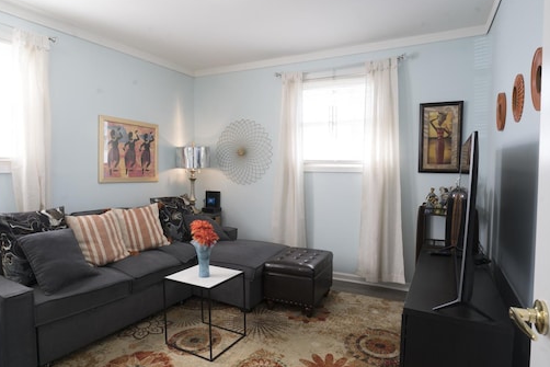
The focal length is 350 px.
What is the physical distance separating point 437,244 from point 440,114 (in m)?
1.32

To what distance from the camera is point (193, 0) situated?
277 centimetres

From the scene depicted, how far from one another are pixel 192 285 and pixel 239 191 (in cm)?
238

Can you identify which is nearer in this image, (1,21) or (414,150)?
(1,21)

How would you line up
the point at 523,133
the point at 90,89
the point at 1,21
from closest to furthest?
1. the point at 523,133
2. the point at 1,21
3. the point at 90,89

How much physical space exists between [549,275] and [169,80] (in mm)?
4409

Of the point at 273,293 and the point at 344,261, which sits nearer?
the point at 273,293

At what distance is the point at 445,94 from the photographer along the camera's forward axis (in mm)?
3636

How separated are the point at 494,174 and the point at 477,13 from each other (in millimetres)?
1437

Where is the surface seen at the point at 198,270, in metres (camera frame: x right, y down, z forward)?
(-0.59, 0.66, 2.60)

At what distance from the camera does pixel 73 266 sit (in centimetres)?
232

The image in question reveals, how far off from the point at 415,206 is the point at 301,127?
5.01 ft

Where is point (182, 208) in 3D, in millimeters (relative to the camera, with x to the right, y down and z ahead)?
(-1074, 290, 3916)

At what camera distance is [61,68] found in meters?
3.11

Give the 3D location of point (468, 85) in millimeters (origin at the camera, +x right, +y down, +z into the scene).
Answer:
(1869, -951, 3547)

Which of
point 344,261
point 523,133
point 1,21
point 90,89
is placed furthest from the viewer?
point 344,261

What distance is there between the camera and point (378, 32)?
3.56 meters

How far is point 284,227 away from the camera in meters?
4.31

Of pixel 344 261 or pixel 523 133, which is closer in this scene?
pixel 523 133

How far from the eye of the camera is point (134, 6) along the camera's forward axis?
2.81 meters

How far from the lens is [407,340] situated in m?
1.63

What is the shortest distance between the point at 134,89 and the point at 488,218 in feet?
12.3

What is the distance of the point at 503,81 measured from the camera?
8.86 ft
